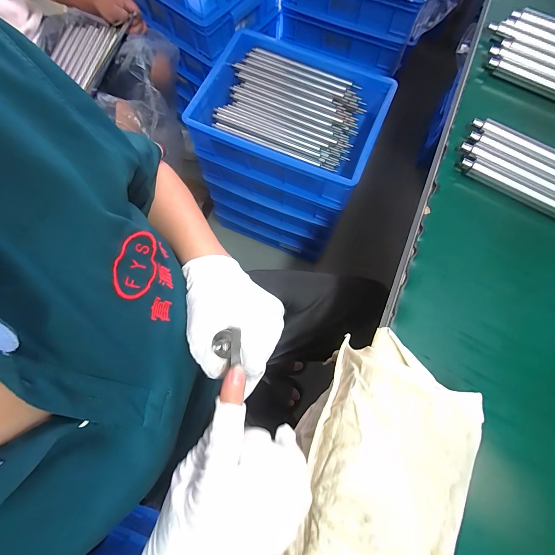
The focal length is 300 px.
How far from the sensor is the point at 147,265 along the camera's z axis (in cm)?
21.1

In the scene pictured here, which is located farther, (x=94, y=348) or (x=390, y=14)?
(x=390, y=14)

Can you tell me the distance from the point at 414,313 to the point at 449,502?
0.160 m

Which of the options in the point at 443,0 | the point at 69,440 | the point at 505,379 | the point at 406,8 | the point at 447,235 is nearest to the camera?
the point at 69,440

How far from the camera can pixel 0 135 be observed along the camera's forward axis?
0.485ft

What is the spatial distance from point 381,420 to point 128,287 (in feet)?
0.760

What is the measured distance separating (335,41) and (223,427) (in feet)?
3.629

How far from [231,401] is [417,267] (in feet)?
0.766

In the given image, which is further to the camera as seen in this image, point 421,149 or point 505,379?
point 421,149

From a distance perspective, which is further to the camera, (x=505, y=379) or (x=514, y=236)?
(x=514, y=236)

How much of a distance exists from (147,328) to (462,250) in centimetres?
32.7

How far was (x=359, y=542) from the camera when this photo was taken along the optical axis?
23.6cm

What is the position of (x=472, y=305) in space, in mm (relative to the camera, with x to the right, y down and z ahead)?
(205, 30, 310)

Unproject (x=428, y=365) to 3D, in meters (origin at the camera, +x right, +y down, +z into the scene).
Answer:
(0.147, 0.085, 0.287)

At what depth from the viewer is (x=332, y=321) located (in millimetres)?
463

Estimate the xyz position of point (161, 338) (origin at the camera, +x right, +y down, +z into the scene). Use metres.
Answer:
(-0.086, 0.046, 0.219)

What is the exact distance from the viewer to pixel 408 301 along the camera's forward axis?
0.984ft

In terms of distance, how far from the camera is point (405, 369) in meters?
0.270

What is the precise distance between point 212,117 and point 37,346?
640 millimetres

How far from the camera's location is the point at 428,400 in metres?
0.255

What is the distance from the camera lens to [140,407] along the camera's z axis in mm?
207

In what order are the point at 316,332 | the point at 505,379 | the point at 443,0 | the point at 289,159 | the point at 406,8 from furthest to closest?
the point at 443,0, the point at 406,8, the point at 289,159, the point at 316,332, the point at 505,379

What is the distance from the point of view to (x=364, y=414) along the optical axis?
263mm
